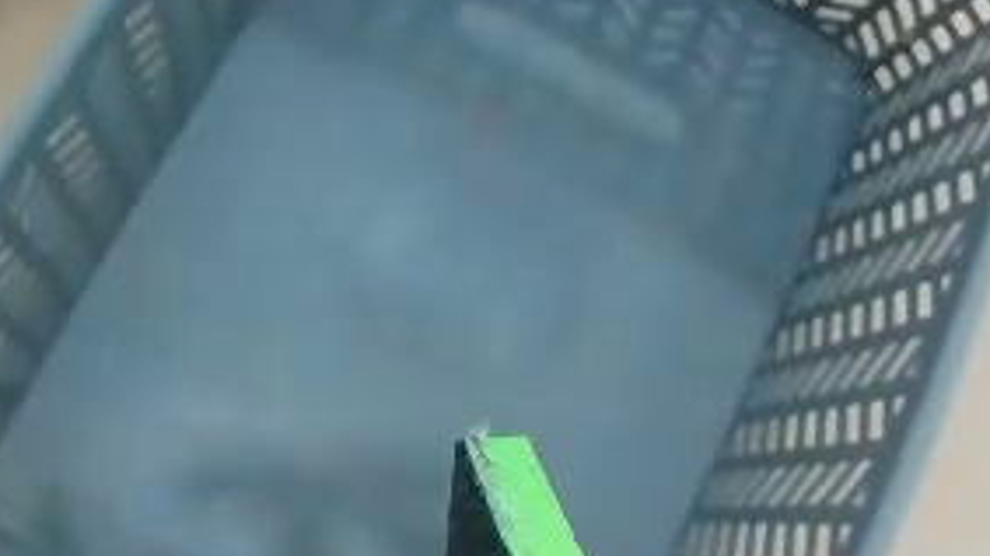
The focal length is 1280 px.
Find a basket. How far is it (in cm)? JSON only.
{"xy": [515, 96], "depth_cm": 41.9}
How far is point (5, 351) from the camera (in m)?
0.342
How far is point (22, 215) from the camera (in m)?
0.306
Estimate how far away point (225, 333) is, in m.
0.391
